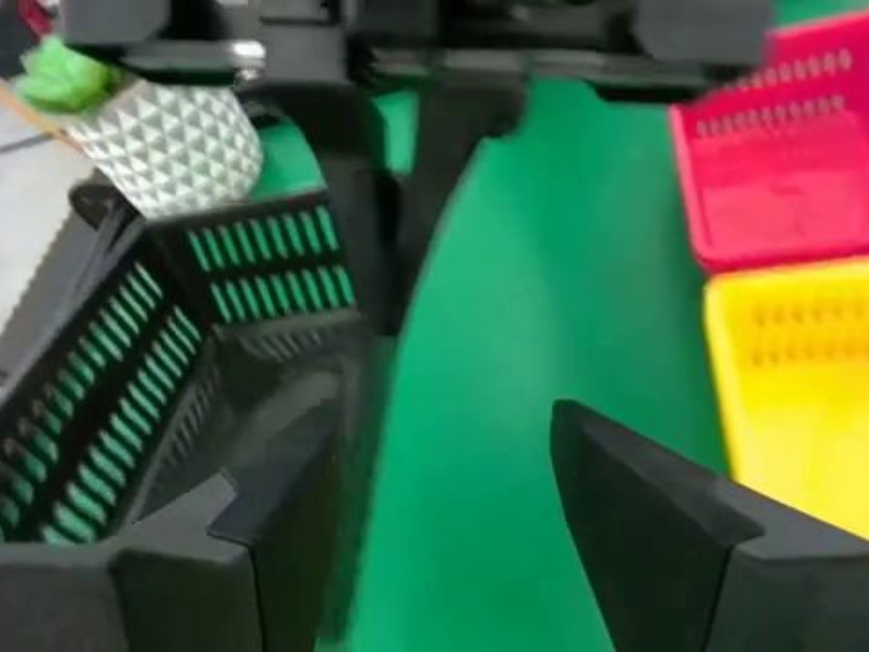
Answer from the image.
the pink basket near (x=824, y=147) L/R of the fingertips: right
up/down move to align with the pink basket (tool frame): up by 4.1 centimeters
viewer distance to the pink basket: 33.7 centimeters
